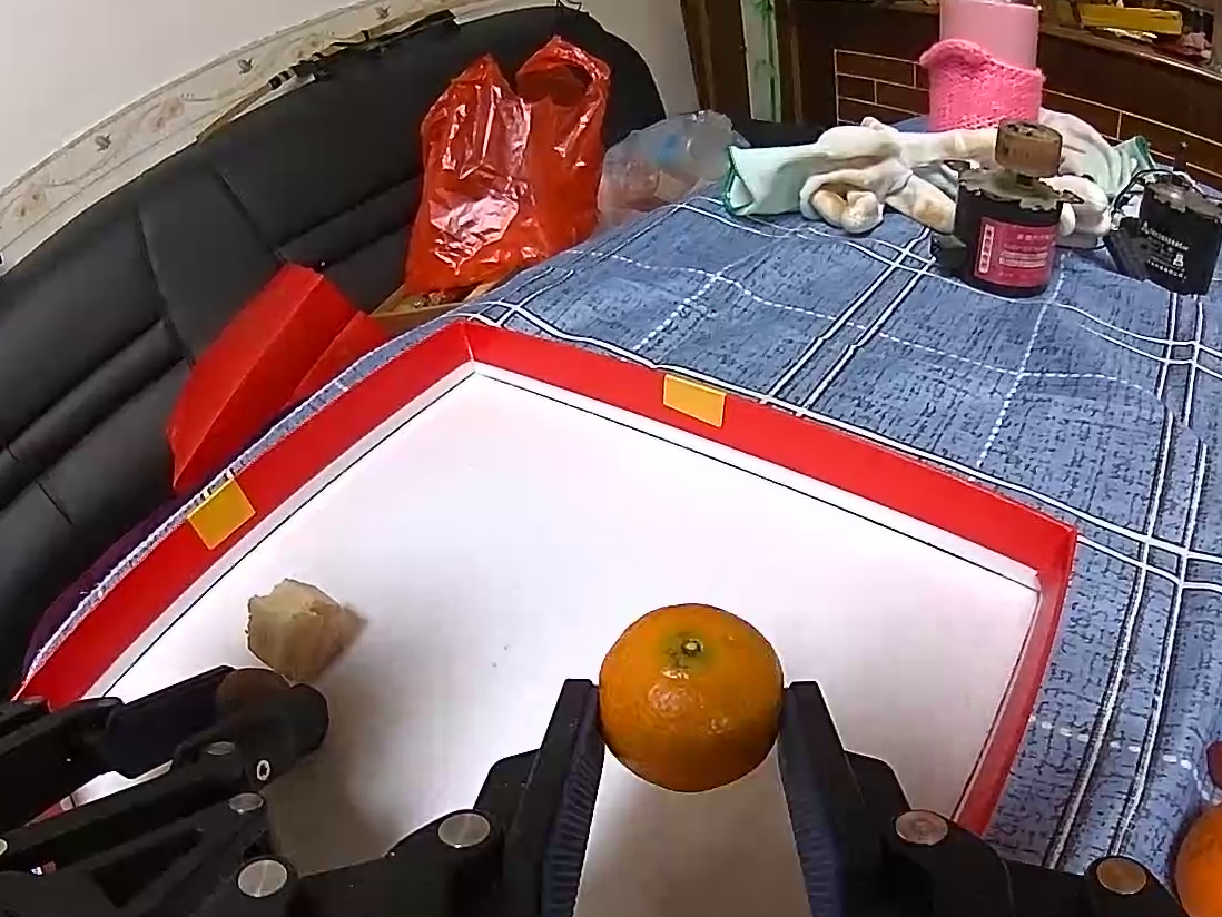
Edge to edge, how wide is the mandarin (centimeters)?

3.0

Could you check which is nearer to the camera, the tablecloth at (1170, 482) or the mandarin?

mandarin

